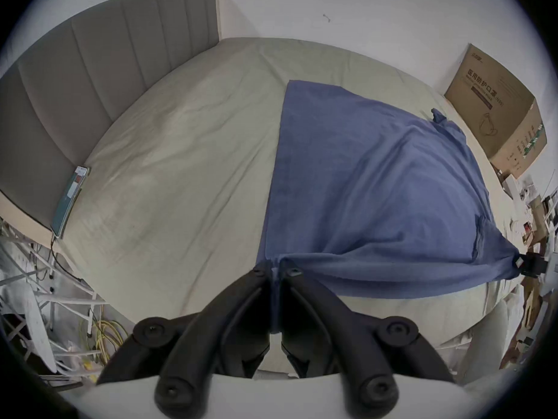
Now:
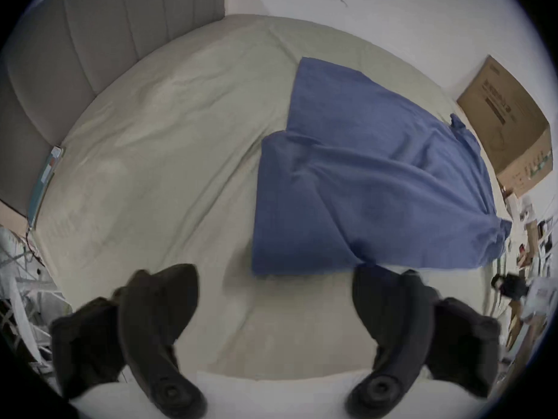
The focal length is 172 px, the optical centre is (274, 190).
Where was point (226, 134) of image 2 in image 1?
[233, 151]
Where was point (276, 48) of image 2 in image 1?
[267, 74]
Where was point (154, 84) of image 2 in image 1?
[167, 112]
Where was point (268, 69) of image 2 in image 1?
[261, 94]
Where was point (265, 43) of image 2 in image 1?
[257, 69]
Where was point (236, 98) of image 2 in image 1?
[238, 123]
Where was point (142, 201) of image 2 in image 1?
[172, 204]
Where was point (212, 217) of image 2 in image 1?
[227, 211]
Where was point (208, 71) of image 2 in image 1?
[212, 100]
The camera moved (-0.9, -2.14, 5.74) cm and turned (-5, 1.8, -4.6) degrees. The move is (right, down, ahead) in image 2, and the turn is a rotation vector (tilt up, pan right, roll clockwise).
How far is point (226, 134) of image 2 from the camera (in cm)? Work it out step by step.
In image 1: (233, 151)
Lens distortion: small
Without the rotation = (233, 151) rotated by (5, -1.8, 4.6) degrees = (230, 131)
Parallax in x = 230 − 226 = 4 px, too small to triangulate
Depth by eye ≈ 18.2 cm
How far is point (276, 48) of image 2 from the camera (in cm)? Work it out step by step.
In image 1: (267, 74)
Lens distortion: too large to triangulate
Depth by eye ≈ 31.2 cm
